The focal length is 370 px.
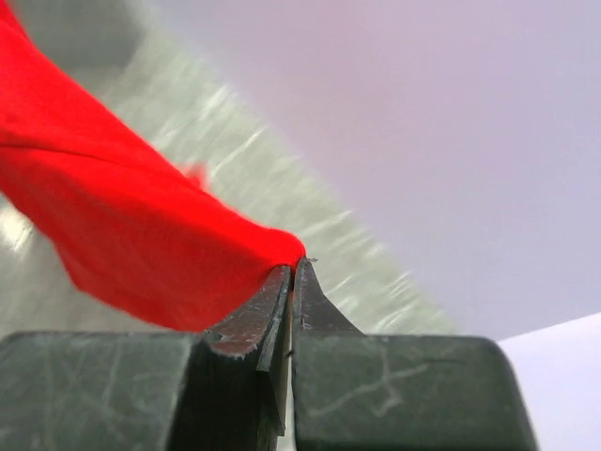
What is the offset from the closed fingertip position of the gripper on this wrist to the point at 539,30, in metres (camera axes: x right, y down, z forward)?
(0.264, -0.234, 0.258)

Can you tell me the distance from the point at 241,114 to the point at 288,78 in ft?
0.417

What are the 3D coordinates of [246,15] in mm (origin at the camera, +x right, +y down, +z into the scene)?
(-109, -369, 651)

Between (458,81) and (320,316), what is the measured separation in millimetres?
493

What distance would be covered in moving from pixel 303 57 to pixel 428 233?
1.217ft

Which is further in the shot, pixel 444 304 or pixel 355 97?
pixel 444 304

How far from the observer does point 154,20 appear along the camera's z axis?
2.492ft

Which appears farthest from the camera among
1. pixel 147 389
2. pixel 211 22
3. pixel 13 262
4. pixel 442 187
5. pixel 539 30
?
pixel 211 22

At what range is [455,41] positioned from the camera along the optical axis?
18.31 inches

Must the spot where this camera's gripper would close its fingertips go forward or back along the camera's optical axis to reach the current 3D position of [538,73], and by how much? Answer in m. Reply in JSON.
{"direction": "forward", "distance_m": 0.279}

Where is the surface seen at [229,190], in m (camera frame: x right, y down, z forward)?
(-0.135, -0.058, 0.639)

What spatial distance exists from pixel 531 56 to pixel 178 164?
1.723ft

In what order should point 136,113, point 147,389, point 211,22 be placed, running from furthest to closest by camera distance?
point 211,22, point 136,113, point 147,389

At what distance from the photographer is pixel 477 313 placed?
674 millimetres

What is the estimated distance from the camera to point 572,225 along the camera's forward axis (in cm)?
49.2

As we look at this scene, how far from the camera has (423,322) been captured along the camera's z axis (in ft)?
2.207

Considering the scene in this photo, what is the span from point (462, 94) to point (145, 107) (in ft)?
1.711

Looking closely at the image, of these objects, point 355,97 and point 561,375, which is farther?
point 355,97

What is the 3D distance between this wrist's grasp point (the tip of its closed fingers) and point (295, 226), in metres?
0.510

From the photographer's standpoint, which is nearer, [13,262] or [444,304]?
[13,262]

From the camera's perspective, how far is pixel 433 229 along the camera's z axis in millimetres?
640

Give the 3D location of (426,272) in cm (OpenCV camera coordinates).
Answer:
(22.5, 9.3, 69.9)

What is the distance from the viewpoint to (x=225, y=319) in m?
0.088

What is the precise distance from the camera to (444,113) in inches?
20.55

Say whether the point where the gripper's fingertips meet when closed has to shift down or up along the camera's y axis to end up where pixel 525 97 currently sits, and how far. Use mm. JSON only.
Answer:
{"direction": "up", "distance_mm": 174}

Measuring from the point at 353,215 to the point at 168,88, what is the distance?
0.426m

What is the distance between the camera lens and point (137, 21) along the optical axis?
2.251 feet
